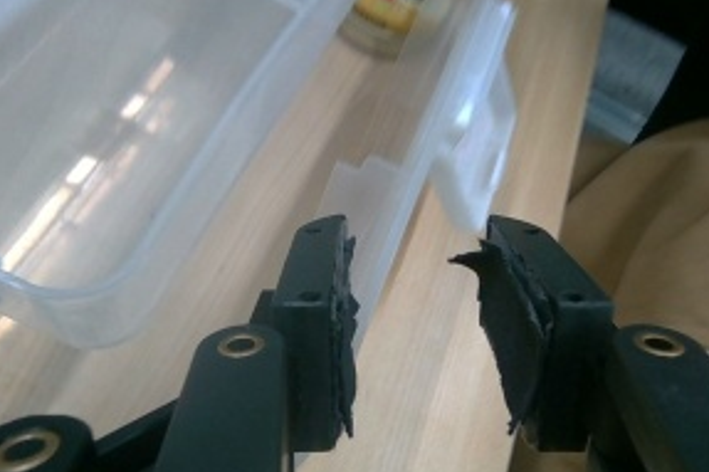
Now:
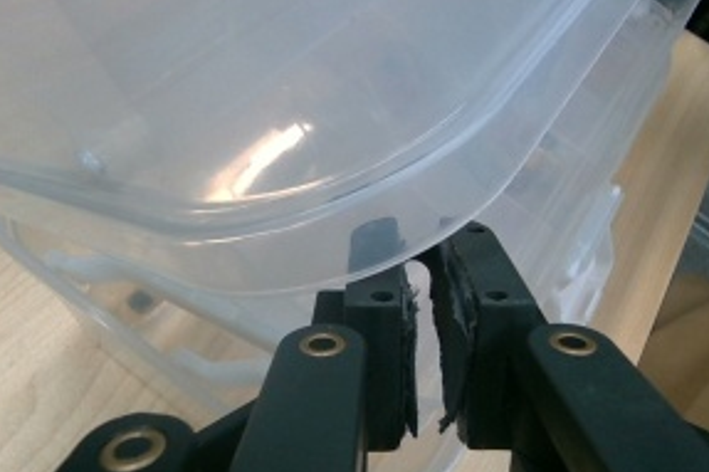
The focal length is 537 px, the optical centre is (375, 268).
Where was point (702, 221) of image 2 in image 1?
[593, 96]
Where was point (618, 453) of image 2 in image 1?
on the gripper
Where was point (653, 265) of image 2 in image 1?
[557, 129]
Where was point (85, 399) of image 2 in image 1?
out of view
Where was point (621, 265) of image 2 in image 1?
[523, 134]
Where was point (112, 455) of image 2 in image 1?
on the gripper
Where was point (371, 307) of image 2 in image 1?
on the gripper
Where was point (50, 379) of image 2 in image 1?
out of view
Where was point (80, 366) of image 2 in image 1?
out of view
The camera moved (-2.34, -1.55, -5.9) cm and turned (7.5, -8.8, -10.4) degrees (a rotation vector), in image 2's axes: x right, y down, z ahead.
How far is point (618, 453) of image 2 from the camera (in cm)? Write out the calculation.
Same point in image 1: it moves with the camera, so can't triangulate
Depth by eye: about 5.5 cm
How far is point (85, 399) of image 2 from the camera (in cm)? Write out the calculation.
Same point in image 1: out of view, so can't triangulate
Depth by eye: about 24.9 cm
